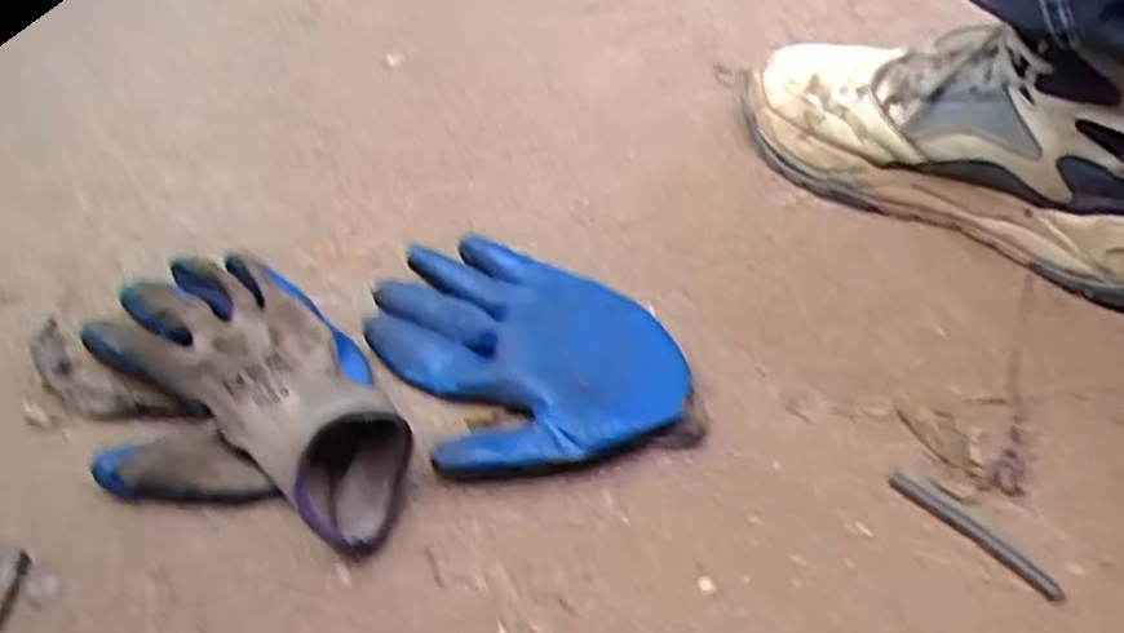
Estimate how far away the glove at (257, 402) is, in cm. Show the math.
Opposite edges: (91, 464), (410, 464)
Actual size ≈ 15.3 cm
Apparent size = 410 - 91 = 319 px
Focal length ≈ 990 px
Distance from the camera = focal length × actual size / apparent size = 990 × 15.3 / 319 = 47.5 cm
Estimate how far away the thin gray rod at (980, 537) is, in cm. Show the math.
Opposite edges: (893, 472), (1064, 594)
Actual size ≈ 9.4 cm
Apparent size = √((1064 - 893)² + (594 - 472)²) = 210 px
Distance from the camera = focal length × actual size / apparent size = 990 × 9.4 / 210 = 44.3 cm
